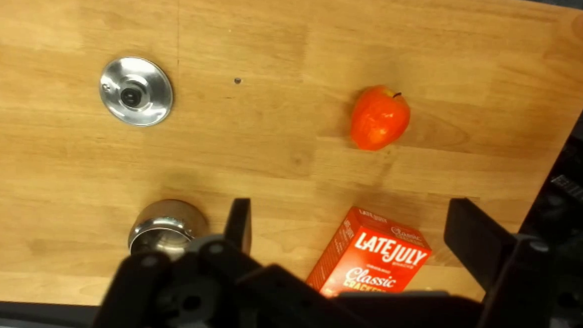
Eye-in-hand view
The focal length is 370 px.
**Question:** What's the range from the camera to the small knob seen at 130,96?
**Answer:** 18.6 inches.

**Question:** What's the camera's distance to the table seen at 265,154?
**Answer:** 21.8 inches.

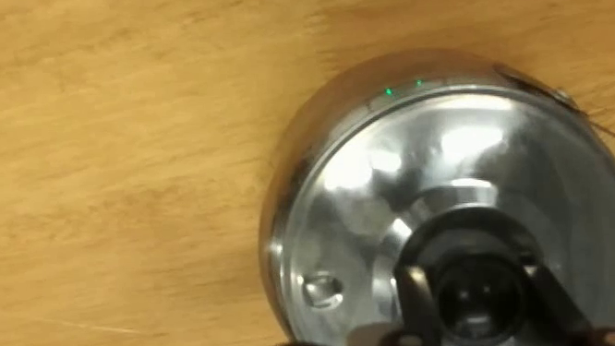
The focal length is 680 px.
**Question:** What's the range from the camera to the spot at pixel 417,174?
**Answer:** 6.8 inches.

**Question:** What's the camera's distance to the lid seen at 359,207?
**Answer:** 6.8 inches.

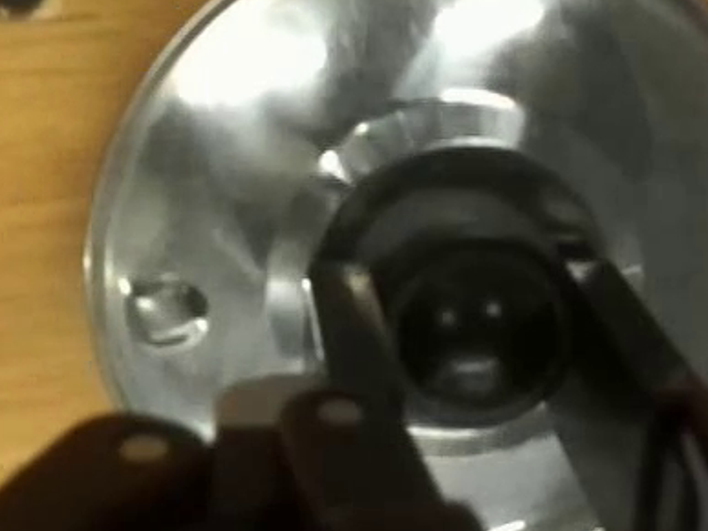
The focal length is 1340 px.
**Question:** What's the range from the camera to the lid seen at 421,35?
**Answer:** 6.8 inches.

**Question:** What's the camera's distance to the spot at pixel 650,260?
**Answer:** 7.4 inches.

